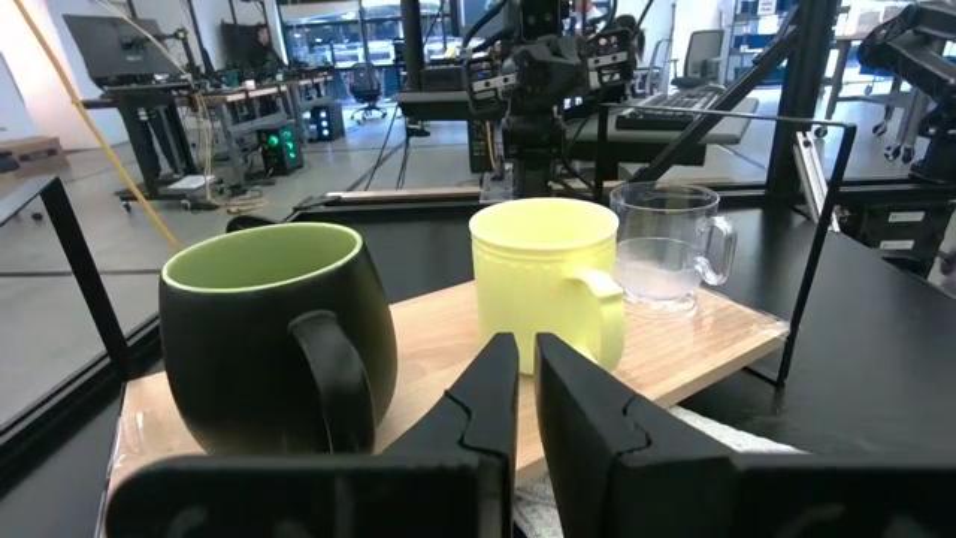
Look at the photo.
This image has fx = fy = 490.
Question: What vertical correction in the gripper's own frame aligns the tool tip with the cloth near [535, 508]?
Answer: Down 0.14 metres.

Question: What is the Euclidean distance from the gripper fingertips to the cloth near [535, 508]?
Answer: 0.17 metres.

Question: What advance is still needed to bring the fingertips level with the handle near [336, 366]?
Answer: 0.06 metres.

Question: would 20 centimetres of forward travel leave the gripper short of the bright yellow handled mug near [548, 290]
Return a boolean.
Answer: False

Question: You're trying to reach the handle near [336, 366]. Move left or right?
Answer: Left.

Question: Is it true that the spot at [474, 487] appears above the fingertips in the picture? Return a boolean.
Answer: False.

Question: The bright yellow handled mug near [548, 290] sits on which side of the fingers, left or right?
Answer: Right.

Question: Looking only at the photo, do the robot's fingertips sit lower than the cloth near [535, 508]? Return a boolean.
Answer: False.

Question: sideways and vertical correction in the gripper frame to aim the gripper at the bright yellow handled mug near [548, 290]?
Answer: Right 0.03 metres / down 0.04 metres.

